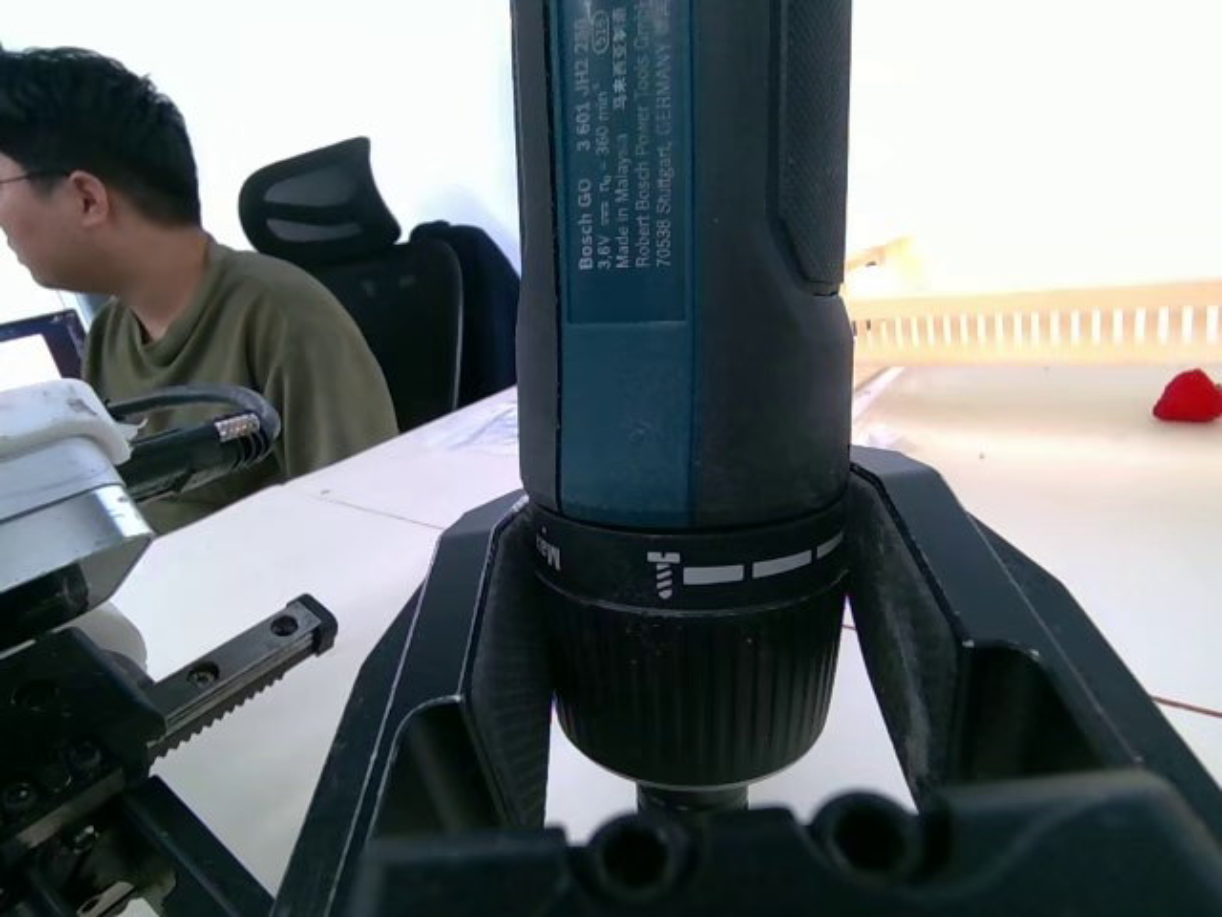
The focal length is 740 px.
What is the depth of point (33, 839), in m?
0.11
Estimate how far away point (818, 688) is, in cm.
8.7
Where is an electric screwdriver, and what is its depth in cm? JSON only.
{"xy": [684, 339], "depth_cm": 7.0}
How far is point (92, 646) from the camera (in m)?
0.12
